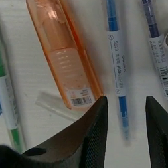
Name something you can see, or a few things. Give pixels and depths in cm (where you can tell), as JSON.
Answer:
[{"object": "green pen", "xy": [0, 81], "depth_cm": 18.5}, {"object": "purple pen", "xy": [154, 36], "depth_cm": 14.8}, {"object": "orange clear case", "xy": [63, 48]}]

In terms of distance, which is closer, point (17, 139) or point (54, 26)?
point (54, 26)

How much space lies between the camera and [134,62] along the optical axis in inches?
6.62

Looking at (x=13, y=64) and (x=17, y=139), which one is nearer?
(x=13, y=64)

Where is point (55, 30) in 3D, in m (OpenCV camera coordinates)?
(-0.016, -0.030, 0.152)

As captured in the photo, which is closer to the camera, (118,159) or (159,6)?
(159,6)

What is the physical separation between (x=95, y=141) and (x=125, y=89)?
82 millimetres

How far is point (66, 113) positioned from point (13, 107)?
3.7cm

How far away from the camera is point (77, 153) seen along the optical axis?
0.251 ft

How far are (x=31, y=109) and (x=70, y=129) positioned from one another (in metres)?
0.11

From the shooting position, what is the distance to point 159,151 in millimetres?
84

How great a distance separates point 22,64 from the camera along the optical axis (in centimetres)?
18.3

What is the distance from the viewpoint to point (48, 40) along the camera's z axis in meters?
0.16

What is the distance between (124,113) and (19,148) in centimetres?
9.7

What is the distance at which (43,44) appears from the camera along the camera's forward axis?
0.16 metres

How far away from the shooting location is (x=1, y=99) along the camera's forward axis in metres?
0.19

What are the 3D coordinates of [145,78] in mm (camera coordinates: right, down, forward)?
(41, -4, 174)

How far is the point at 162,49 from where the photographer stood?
15.1cm
